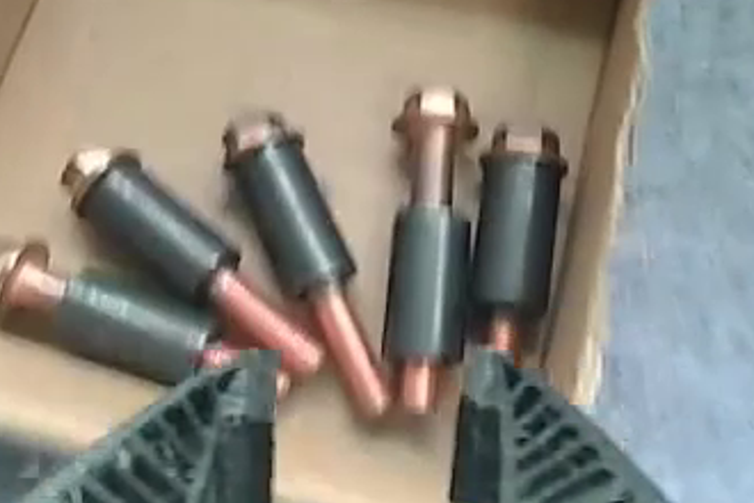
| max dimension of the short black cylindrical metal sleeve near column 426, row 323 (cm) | 3 |
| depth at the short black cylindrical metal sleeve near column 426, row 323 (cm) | 22 |
